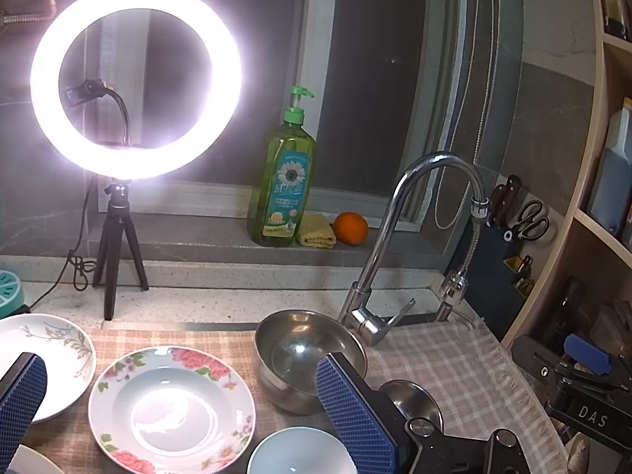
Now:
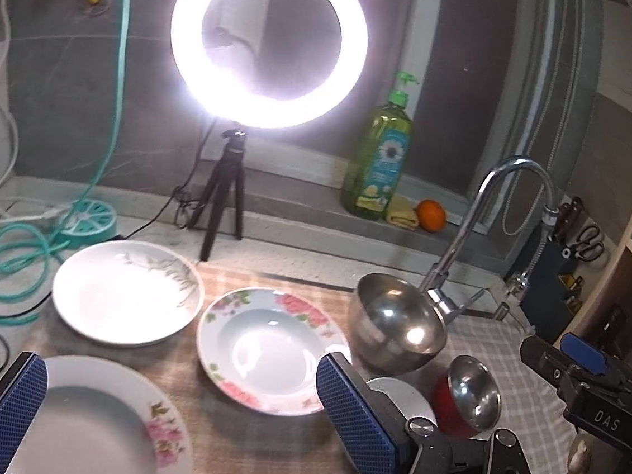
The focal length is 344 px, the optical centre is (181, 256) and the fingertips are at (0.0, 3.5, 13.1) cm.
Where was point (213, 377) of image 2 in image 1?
[106, 448]
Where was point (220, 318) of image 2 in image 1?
[113, 386]
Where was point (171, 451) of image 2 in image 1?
out of view
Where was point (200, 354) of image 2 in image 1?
[91, 426]
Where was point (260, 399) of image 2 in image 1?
[156, 465]
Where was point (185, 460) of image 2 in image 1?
out of view
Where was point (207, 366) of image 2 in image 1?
[99, 438]
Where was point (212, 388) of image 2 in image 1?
[108, 458]
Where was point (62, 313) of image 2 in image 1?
out of view
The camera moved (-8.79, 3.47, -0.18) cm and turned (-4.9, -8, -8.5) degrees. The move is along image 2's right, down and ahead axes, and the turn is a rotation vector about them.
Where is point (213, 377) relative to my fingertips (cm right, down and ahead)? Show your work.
In image 1: (106, 448)
Lens distortion: too large to triangulate
Depth by eye ≈ 31.5 cm
Right of the camera ≈ 3.1 cm
Down from the camera ≈ 11.6 cm
From the fingertips = (right, down, depth) - fingertips = (3.1, 11.6, 31.5) - (0.0, 3.5, 13.1) = (3.1, 8.1, 18.4) cm
If I closed now, would that point be between the fingertips? no
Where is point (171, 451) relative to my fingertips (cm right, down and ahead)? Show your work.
In image 1: out of view, so can't triangulate
Depth by eye ≈ 26.0 cm
Right of the camera ≈ -0.8 cm
Down from the camera ≈ 16.6 cm
From the fingertips = (right, down, depth) - fingertips = (-0.8, 16.6, 26.0) - (0.0, 3.5, 13.1) = (-0.8, 13.1, 12.9) cm
If I closed now, would that point be between the fingertips? no
